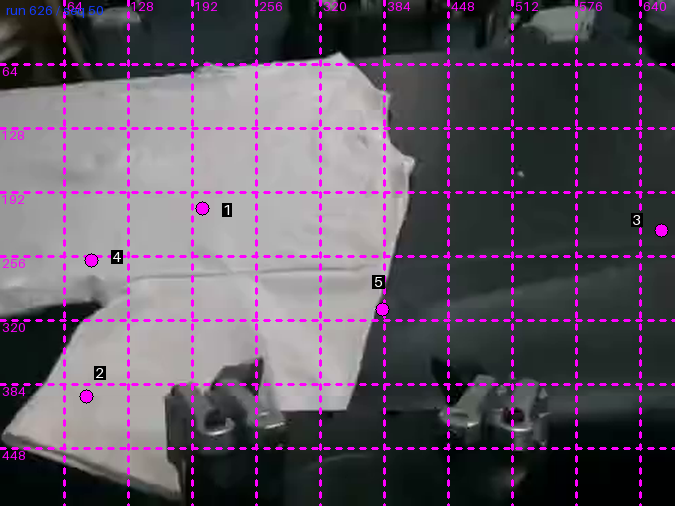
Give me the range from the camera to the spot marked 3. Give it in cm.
35.6 cm.

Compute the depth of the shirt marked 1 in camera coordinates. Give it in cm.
40.2 cm.

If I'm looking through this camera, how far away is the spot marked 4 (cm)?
34.4 cm.

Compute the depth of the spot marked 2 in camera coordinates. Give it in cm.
25.0 cm.

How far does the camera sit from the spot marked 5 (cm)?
30.2 cm.

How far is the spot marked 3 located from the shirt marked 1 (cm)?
38.2 cm.

